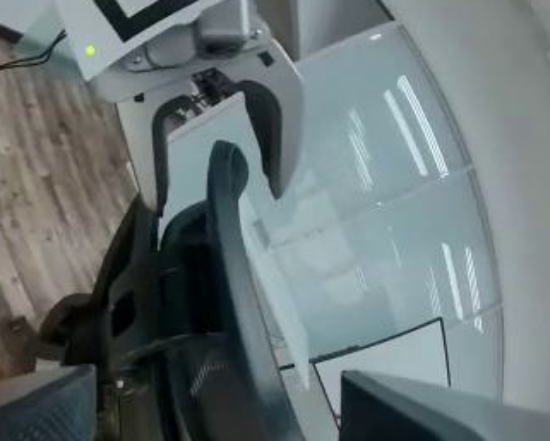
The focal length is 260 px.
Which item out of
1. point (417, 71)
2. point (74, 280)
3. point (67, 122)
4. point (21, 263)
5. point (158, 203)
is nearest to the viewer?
point (158, 203)

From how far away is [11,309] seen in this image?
0.639m

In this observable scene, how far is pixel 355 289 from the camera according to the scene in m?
1.884

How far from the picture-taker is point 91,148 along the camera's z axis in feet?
4.989

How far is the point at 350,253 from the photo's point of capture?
1.865 meters

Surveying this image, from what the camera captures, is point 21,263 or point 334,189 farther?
point 334,189

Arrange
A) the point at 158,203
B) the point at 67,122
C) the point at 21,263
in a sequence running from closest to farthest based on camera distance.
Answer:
the point at 158,203 < the point at 21,263 < the point at 67,122

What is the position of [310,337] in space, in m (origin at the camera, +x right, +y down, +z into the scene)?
(0.306, 0.892, 1.934)

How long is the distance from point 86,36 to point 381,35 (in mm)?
2204

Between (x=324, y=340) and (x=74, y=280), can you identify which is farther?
(x=324, y=340)

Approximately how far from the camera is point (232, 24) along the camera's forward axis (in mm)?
115

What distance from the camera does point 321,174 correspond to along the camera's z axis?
1.829 m

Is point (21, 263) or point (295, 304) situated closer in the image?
point (21, 263)

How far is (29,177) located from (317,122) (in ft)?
5.874

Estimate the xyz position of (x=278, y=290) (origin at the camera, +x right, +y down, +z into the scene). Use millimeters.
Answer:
(32, 449, 1650)

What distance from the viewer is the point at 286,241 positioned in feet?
6.204

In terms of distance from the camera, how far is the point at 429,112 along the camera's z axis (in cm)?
172.9

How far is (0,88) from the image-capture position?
34.58 inches

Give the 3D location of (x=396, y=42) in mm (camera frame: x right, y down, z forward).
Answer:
(917, -1260, 1688)

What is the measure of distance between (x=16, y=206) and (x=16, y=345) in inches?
25.37

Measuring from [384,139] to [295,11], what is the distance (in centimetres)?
122.5

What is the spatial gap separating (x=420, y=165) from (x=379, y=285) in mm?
878

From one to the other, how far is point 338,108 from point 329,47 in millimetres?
453
